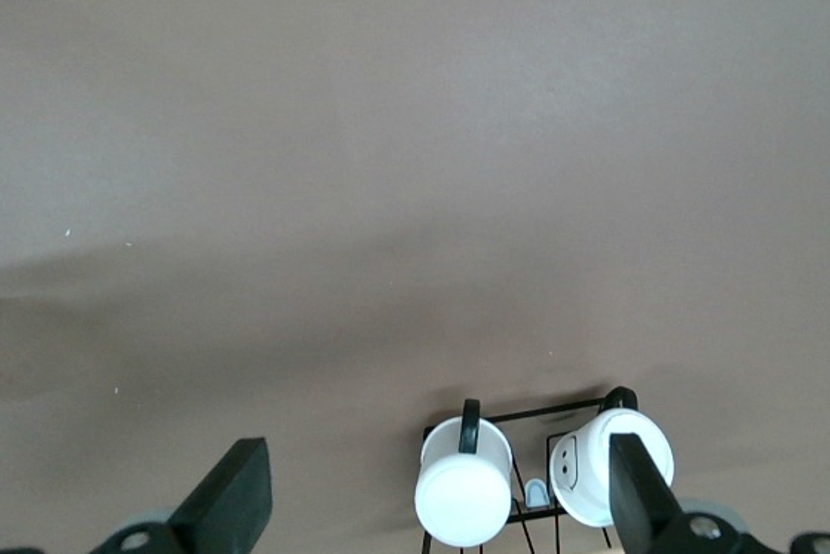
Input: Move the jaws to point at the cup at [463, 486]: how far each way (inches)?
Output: 0.0 inches to the right, then 8.1 inches down
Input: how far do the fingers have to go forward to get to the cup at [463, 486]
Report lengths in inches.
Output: 13.1 inches
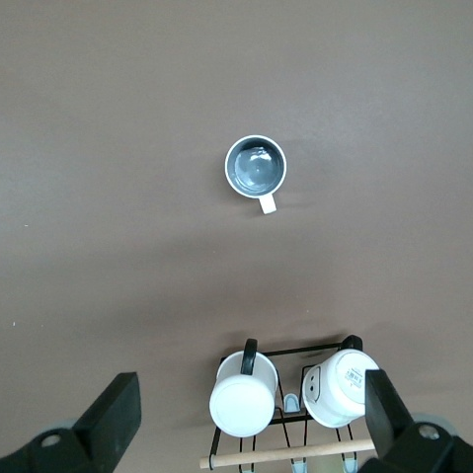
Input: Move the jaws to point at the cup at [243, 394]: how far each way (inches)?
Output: 1.3 inches to the left, then 7.5 inches down
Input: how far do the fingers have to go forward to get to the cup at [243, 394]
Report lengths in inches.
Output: 13.0 inches
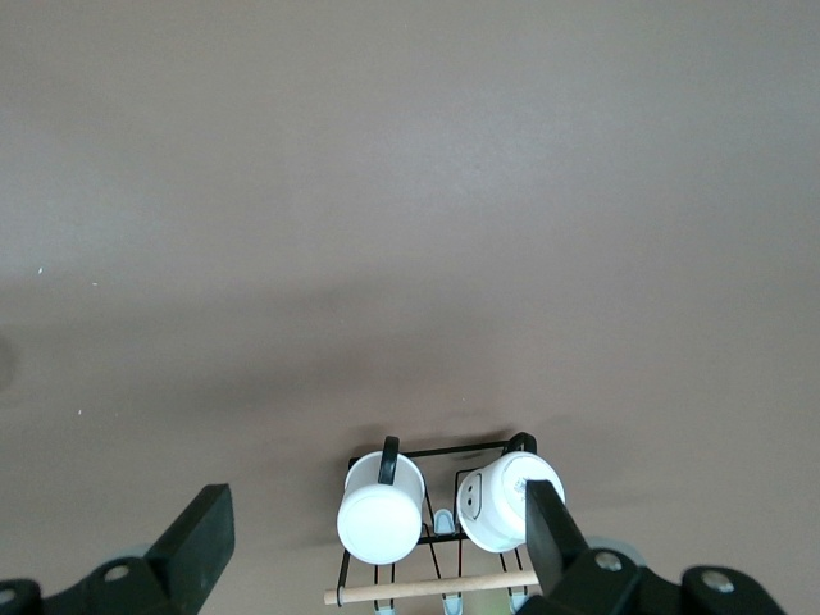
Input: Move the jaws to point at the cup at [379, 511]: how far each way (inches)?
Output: 0.8 inches to the left, then 7.4 inches down
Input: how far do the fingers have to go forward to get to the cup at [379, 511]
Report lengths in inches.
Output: 12.8 inches
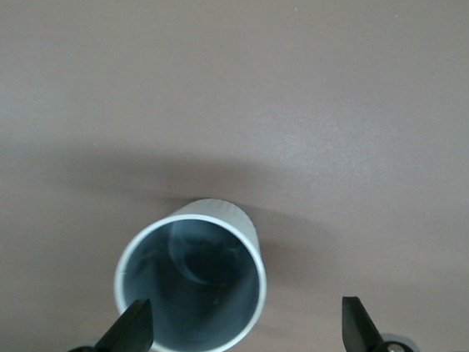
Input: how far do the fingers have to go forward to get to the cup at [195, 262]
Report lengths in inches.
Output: 4.0 inches
